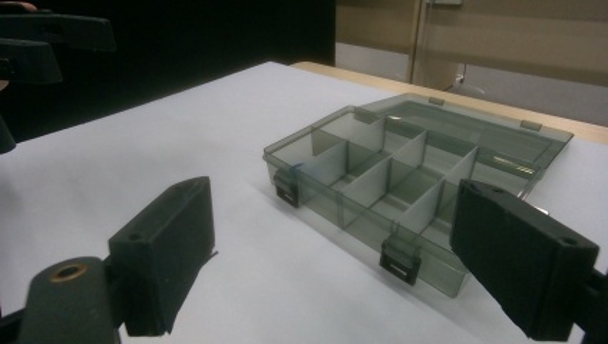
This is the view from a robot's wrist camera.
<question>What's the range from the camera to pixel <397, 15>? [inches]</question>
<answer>63.6 inches</answer>
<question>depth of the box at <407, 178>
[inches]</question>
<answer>10.4 inches</answer>
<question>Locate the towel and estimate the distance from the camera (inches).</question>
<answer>I'd need a view that shows the towel, and this one doesn't.</answer>
